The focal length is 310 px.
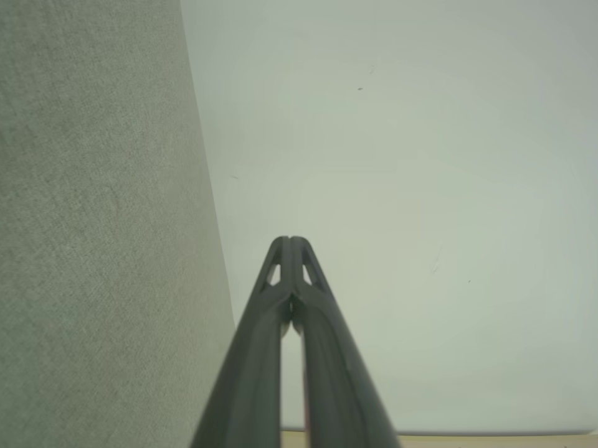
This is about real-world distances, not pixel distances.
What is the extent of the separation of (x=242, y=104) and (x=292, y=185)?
14.7cm

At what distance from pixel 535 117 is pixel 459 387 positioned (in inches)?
22.08

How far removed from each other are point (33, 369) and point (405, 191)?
49.7 centimetres

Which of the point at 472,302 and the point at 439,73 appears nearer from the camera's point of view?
the point at 439,73

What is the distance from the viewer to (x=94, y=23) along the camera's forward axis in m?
0.18

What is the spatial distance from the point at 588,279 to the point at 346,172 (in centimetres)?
49.2

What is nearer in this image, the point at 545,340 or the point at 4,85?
the point at 4,85

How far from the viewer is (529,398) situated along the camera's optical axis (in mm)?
674

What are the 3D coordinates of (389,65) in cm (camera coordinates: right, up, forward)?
(12.5, 22.1, 43.0)

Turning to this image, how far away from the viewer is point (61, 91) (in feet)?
0.51

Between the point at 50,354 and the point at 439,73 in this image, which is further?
the point at 439,73

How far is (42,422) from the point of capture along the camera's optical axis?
0.14 m

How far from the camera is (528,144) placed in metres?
0.46

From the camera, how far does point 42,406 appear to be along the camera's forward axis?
13.6cm

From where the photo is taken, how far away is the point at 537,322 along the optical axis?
0.59m

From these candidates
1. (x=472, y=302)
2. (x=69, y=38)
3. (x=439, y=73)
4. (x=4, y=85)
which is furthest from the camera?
(x=472, y=302)

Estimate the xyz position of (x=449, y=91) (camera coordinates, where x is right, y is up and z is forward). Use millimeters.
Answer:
(211, 188, 438)

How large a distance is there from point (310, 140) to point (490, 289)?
0.42m

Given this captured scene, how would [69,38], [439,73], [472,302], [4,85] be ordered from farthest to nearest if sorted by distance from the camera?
[472,302] > [439,73] > [69,38] > [4,85]

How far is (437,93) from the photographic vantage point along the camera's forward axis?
0.44 metres

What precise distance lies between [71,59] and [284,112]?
322mm

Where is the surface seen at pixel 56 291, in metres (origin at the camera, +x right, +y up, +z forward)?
(-0.132, -0.037, 0.150)

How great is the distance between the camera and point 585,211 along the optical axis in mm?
497
